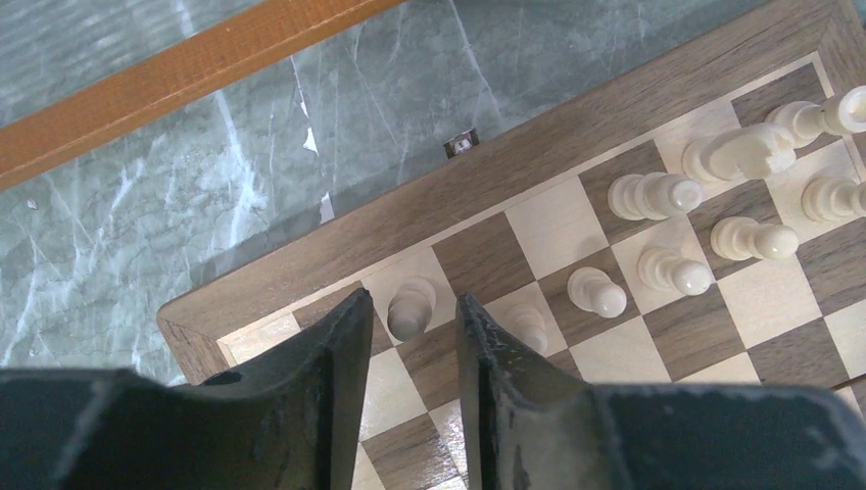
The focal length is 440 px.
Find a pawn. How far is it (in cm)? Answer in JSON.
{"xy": [743, 239], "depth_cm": 15.1}
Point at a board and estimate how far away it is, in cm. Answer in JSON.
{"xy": [497, 224], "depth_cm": 16.8}
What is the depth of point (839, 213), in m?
0.15
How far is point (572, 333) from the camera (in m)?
0.17
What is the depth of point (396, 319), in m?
0.15
